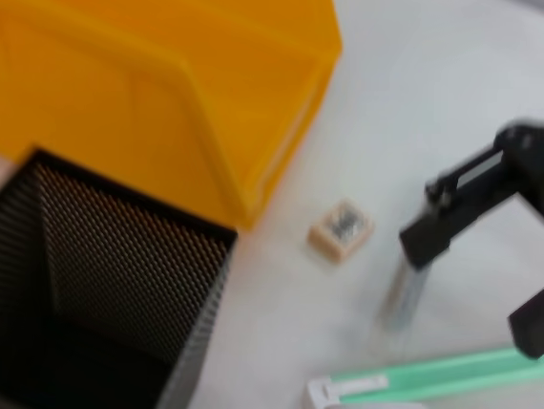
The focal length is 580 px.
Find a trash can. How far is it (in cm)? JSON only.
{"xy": [78, 290], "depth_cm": 23.7}
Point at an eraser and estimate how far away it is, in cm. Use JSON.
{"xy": [345, 227], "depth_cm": 31.3}
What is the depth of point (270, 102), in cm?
36.4
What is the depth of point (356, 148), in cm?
37.3
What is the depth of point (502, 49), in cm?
47.4
